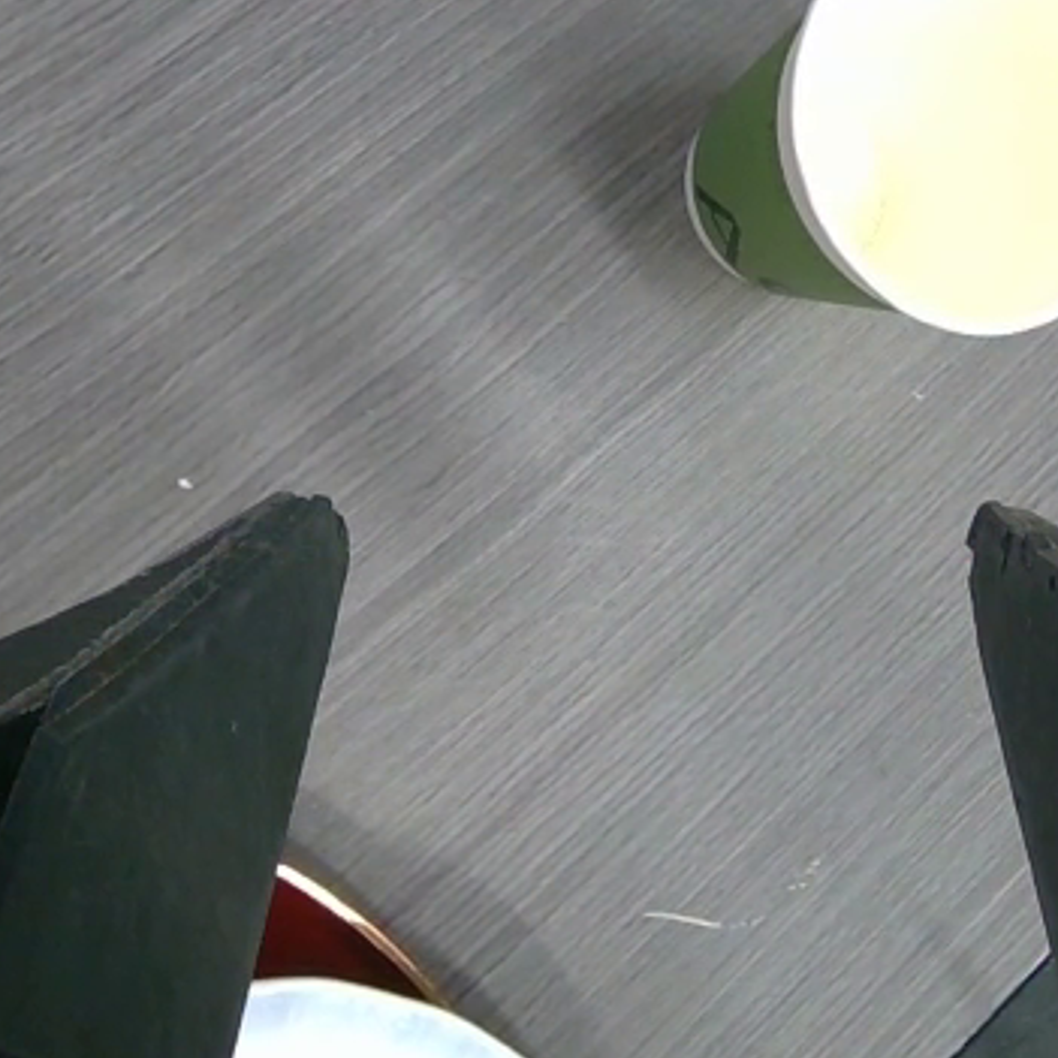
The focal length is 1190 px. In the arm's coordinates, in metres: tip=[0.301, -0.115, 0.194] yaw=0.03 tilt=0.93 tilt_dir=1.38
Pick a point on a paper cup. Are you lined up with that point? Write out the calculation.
Paper cup: at (938, 158)
Going straight down, the gripper lands at: (473, 455)
Gap right in the picture ~ 0.117 m
Gap up in the picture ~ 0.079 m
Picture right, in the arm's axes = (cos(yaw), sin(yaw)) = (cos(0.03), sin(0.03)) = (1.000, 0.030)
Picture up, in the arm's axes = (-sin(yaw), cos(yaw)) = (-0.030, 1.000)
Move = gap right * picture right + gap up * picture up = 0.117 * (1.000, 0.030) + 0.079 * (-0.030, 1.000) = (0.115, 0.083) m
Target = tip + move = (0.301, -0.115) + (0.115, 0.083) = (0.416, -0.032) m
Length of the move = sqrt(0.115**2 + 0.083**2) = 0.142 m
Lined up (within 0.02 m)? 0.142 >= 0.02, so no
